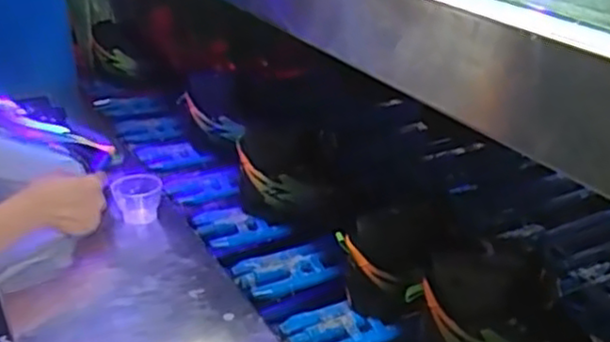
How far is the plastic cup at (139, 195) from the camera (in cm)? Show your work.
Edges: (135, 171), (135, 226)
True size ≈ 7.5 cm
Apparent size = 226 - 171 = 55 px
Focal length ≈ 690 px
Distance from the camera = focal length * true size / apparent size = 690 * 7.5 / 55 = 94.1 cm
